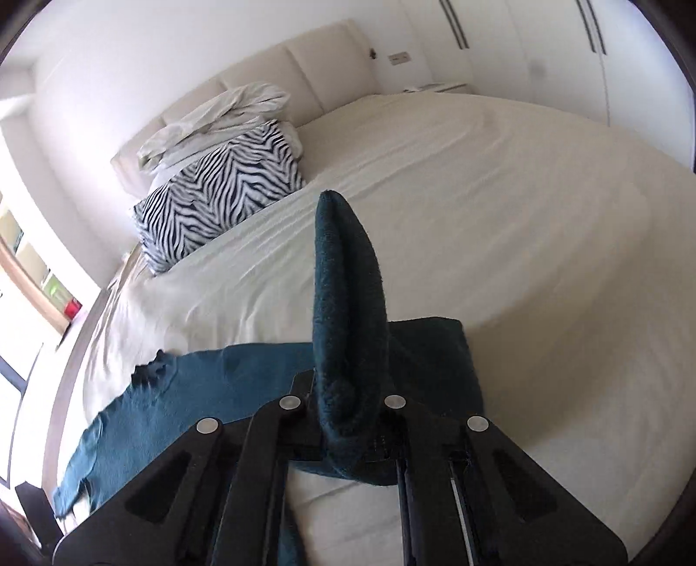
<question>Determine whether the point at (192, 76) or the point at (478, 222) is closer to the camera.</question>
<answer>point at (478, 222)</answer>
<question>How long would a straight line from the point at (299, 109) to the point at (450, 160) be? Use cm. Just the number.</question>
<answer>129.3</answer>
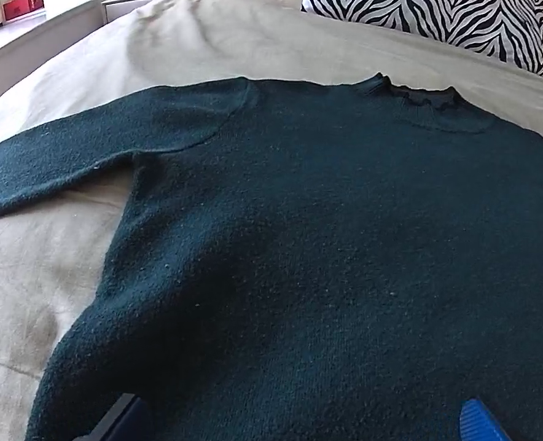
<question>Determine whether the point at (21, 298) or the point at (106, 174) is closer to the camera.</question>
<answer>point at (21, 298)</answer>
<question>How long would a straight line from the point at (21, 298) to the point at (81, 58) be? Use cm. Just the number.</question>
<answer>45.5</answer>
